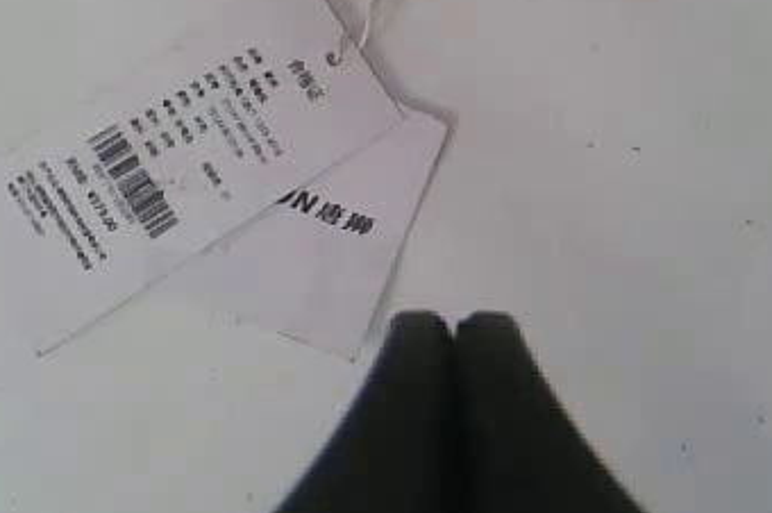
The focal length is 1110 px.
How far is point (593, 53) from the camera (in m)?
0.305
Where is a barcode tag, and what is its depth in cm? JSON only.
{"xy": [241, 112], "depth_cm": 29.1}
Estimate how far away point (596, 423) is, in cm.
28.4
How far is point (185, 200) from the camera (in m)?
0.284
